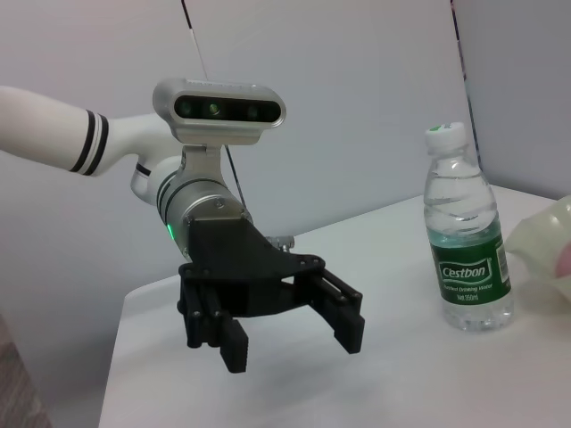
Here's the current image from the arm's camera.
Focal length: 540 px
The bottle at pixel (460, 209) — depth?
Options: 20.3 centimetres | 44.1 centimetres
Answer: 44.1 centimetres
